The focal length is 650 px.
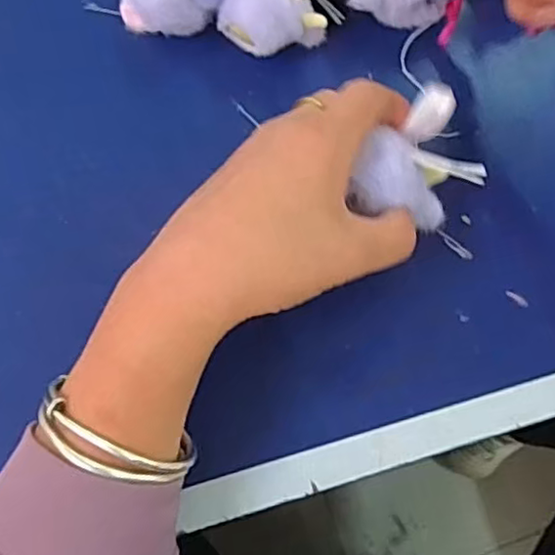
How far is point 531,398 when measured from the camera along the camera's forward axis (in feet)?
1.064

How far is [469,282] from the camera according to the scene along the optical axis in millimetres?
342

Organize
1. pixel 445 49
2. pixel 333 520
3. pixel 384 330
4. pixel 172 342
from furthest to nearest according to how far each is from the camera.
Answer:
pixel 333 520 → pixel 445 49 → pixel 384 330 → pixel 172 342

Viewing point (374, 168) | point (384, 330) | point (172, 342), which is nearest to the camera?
point (172, 342)

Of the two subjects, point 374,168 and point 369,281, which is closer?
point 374,168

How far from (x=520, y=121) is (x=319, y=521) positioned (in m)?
0.590

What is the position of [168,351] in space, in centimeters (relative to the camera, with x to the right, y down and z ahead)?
(-4.1, 2.8, 25.0)

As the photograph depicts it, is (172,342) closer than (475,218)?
Yes

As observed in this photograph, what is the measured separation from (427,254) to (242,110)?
13.2 cm

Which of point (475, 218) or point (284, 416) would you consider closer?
point (284, 416)

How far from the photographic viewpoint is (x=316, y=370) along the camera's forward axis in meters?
0.322

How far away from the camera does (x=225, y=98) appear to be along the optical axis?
368 mm

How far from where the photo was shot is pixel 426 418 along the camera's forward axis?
32.3 centimetres

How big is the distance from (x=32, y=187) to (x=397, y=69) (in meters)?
0.218

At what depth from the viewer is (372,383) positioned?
0.325m

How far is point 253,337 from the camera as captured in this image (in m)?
0.319

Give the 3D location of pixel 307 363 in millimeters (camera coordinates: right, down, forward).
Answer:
(15, 42, 322)

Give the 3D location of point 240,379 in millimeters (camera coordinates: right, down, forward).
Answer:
(-17, 48, 314)

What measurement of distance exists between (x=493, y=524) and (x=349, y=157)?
69.3cm

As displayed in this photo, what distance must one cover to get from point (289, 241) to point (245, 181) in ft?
0.107

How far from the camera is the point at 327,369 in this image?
0.323 metres

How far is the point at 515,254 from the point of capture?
1.129ft
